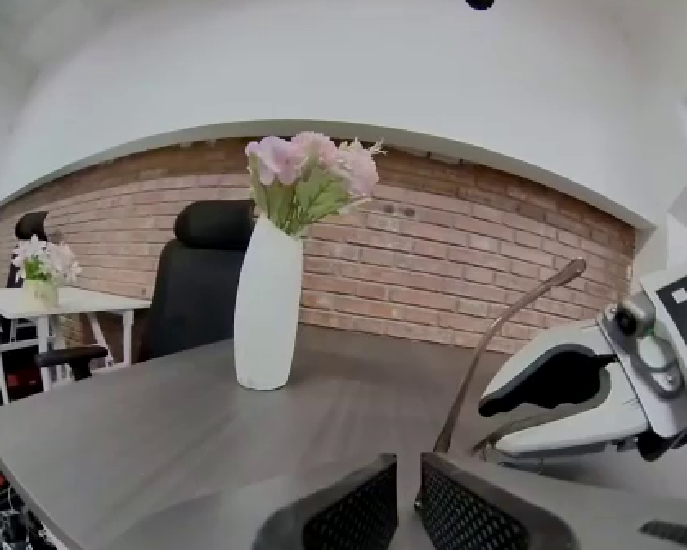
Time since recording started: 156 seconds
Input: What depth does the camera see the spot at column 220, row 223 at in centimetres? Round it. Answer in a sentence.
Output: It's about 85 cm away.
Input: Which object has the greater depth, the spot at column 632, row 421 or the spot at column 318, row 374? Answer in a sentence.
Output: The spot at column 318, row 374 is deeper.
Input: Is the spot at column 226, row 462 or the spot at column 224, row 231 the nearer one? Answer in a sentence.
Output: The spot at column 226, row 462 is in front.
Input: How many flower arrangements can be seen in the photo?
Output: There are two flower arrangements.
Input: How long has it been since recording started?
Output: 156 seconds
Input: Can you tell me whether the black office chair at pixel column 195, row 277 or the spot at column 251, row 308 is closer to the camera? Tell me briefly.
Output: Should be the spot at column 251, row 308.
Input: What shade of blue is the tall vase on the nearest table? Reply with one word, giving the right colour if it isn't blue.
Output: White
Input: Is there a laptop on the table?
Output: No, there is no laptop on the table.
